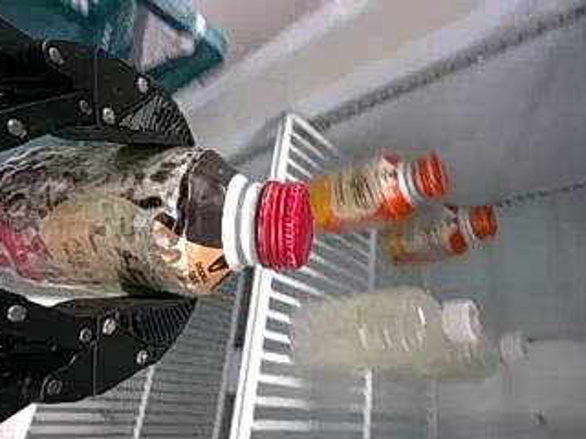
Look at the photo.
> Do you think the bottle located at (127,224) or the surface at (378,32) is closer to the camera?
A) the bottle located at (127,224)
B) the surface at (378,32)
A)
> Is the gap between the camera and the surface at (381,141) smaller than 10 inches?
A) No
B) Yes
A)
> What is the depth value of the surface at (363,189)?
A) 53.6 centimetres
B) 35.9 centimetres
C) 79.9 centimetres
B)
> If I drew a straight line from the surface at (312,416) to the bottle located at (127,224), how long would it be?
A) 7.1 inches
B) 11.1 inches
B)
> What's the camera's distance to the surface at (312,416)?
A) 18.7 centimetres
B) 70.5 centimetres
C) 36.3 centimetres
C)
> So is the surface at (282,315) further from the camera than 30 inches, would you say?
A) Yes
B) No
B)
